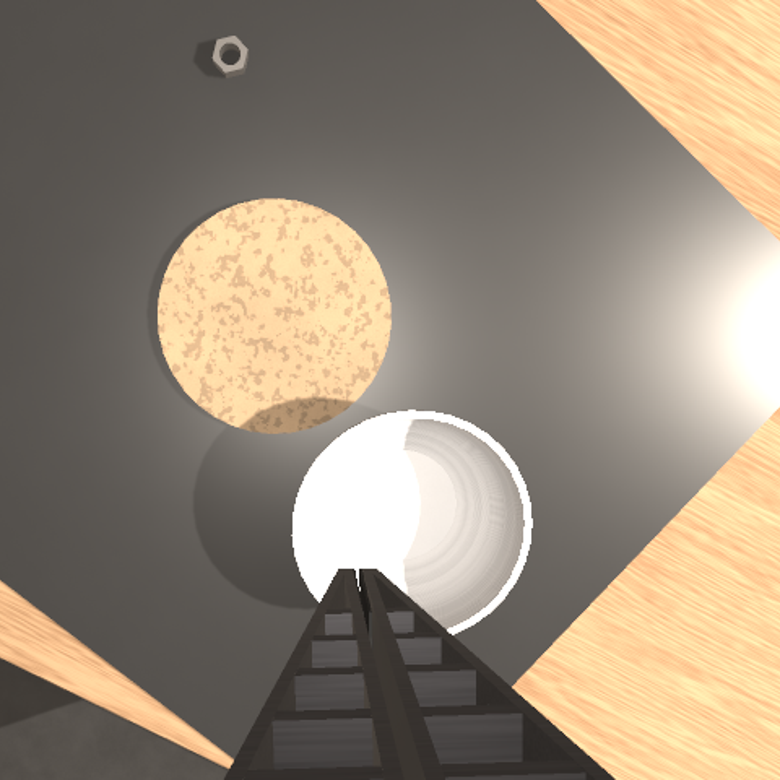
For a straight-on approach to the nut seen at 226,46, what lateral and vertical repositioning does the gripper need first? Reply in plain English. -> Approximately 1.8 in left and 6.9 in up.
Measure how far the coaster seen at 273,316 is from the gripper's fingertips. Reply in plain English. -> 5.8 in.
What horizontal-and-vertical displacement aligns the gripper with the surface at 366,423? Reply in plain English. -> Move 0.4 in right and 1.0 in up.
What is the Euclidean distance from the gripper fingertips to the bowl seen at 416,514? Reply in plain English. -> Around 5.5 in to the bowl seen at 416,514.
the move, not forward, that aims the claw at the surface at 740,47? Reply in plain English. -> I'd say 6.7 in right and 7.1 in up.
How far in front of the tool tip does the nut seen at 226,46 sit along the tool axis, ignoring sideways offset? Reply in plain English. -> The nut seen at 226,46 is 4.9 in ahead.
